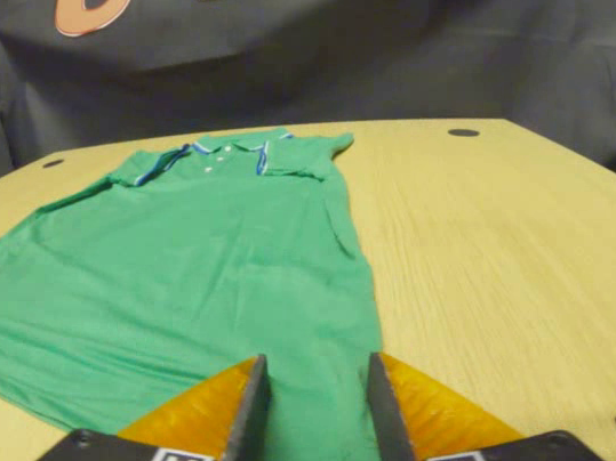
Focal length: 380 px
Depth to the spot at <92, 272>, please. Round it. Use a full sentence. -> Seen from the camera, the spot at <92, 272> lies at a depth of 11 in.
Is the spot at <87, 189> or is the spot at <127, 290> the farther one from the camera? Use a full sentence. -> Given the spot at <87, 189> and the spot at <127, 290>, the farther one from the lens is the spot at <87, 189>.
How far does the spot at <312, 276> sit from the spot at <202, 356>? Round it. Use a full sentence. -> In the real scene, the spot at <202, 356> and the spot at <312, 276> are separated by 4 in, point to point.
What's the depth to the spot at <202, 356>? Round it. Use a full sentence. -> The range from the camera to the spot at <202, 356> is 8 in.
what depth is the spot at <438, 333> at
Round it. Use a full sentence. -> The z-distance from the camera to the spot at <438, 333> is 7 in.
which one closer to camera, the spot at <312, 276> or the spot at <535, 113>? Use a full sentence. -> Looking at the spot at <312, 276> and the spot at <535, 113>, the camera sits closer to the spot at <312, 276>.
